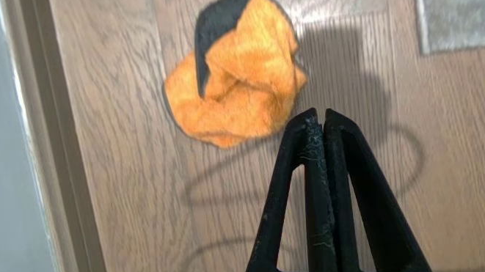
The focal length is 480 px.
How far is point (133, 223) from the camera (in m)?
0.583
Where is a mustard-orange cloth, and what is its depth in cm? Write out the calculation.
Pixel: (241, 110)
Endpoints: (188, 135), (295, 35)
Apparent size = √((295 − 188)² + (135 − 35)²) = 146 px
Real size ≈ 15.9 cm
Distance = focal length × real size / apparent size = 480 × 15.9 / 146 = 52.3 cm
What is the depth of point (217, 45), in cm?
49.4
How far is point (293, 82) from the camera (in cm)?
48.8
